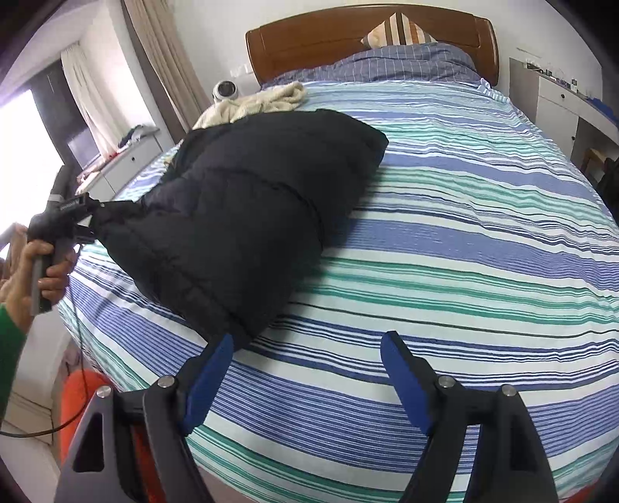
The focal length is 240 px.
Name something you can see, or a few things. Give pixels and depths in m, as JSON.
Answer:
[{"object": "jacket", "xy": [252, 217], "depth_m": 0.174}]

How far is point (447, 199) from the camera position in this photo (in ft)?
0.86

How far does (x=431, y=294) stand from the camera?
192 millimetres

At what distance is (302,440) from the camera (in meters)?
0.14

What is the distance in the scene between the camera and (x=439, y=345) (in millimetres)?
162

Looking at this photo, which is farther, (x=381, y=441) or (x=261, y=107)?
(x=261, y=107)

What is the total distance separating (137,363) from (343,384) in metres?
0.23

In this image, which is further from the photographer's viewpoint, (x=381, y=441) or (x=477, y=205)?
(x=477, y=205)

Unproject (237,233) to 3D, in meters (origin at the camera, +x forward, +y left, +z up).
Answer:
(0.167, 0.050, 0.024)

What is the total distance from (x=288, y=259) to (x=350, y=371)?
99 millimetres

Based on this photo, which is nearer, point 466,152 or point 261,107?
point 466,152

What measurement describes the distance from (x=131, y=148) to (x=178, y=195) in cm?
199.2

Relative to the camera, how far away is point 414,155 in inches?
13.83

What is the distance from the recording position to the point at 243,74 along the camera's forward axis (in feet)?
4.93

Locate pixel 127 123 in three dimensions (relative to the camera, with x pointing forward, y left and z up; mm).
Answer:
(1522, 1782, 1422)

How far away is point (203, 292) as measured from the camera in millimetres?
148

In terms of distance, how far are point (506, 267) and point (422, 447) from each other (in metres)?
0.19

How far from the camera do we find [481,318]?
0.536 ft
